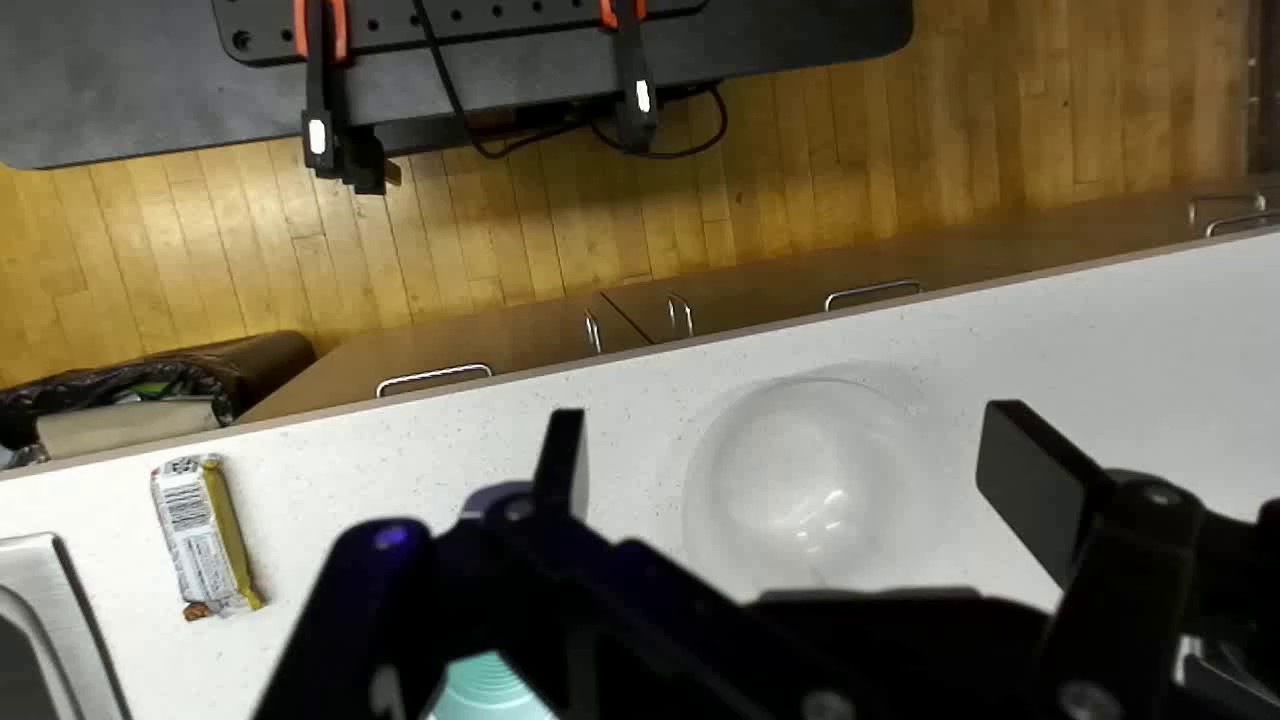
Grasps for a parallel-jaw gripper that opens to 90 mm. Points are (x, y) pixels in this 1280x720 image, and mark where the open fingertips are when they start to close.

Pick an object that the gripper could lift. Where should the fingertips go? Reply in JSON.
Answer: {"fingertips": [[159, 546], [258, 520]]}

